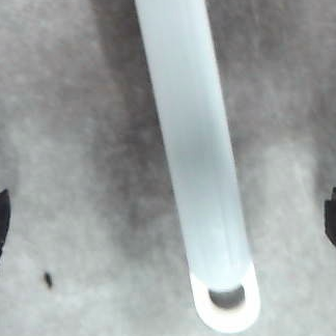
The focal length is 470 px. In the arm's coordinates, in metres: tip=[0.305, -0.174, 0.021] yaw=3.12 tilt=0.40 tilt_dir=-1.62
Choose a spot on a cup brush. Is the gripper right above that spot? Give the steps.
Cup brush: pixel (184, 111)
Spot straight below the gripper: (170, 206)
Gap right in the image ~ 0.004 m
Gap up in the image ~ 0.026 m
Image right, in the arm's axes = (cos(yaw), sin(yaw)) = (cos(3.12), sin(3.12)) = (-1.000, 0.022)
Image up, in the arm's axes = (-sin(yaw), cos(yaw)) = (-0.022, -1.000)
Move = gap right * image right + gap up * image up = 0.004 * (-1.000, 0.022) + 0.026 * (-0.022, -1.000) = (-0.005, -0.026) m
Target = tip + move = (0.305, -0.174) + (-0.005, -0.026) = (0.300, -0.200) m
Length of the move = sqrt((-0.005)**2 + (-0.026)**2) = 0.026 m
Lined up (within 0.02 m)? 0.026 >= 0.02, so no
